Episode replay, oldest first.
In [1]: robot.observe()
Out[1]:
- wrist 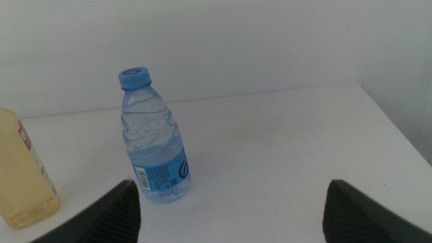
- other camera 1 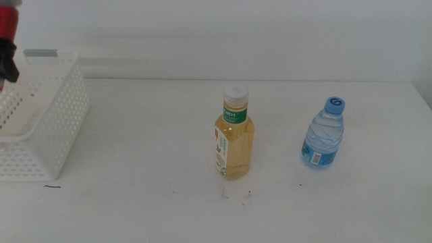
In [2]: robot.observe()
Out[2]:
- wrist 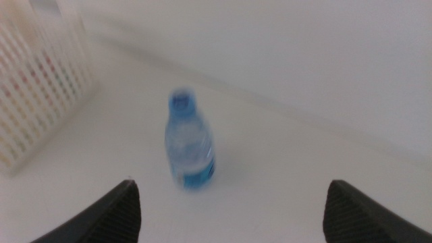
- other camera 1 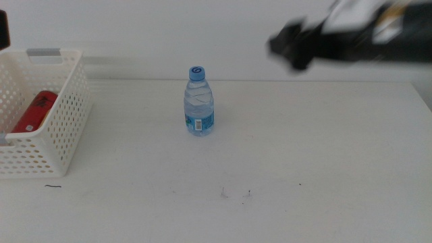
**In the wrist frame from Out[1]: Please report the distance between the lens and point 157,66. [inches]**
24.6 inches

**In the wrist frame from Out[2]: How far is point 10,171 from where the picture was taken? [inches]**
19.2 inches

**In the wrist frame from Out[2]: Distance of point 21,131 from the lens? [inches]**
18.9 inches

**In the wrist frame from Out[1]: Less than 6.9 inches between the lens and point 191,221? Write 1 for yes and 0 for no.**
0

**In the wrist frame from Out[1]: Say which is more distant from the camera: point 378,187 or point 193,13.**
point 193,13

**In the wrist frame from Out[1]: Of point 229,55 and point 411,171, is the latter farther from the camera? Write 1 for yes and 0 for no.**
0

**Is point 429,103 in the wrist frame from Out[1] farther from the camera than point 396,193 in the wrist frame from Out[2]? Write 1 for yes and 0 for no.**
1

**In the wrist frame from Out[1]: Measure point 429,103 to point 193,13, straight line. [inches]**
19.9 inches

